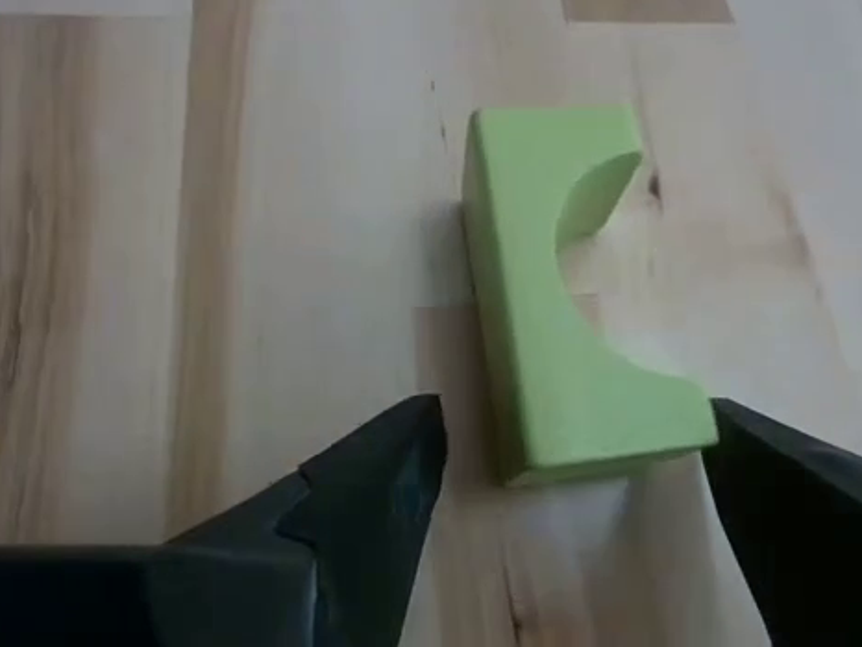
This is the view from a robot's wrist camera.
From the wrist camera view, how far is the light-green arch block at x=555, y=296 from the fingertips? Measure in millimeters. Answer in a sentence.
The separation between the fingertips and the light-green arch block at x=555, y=296 measures 31 millimeters.
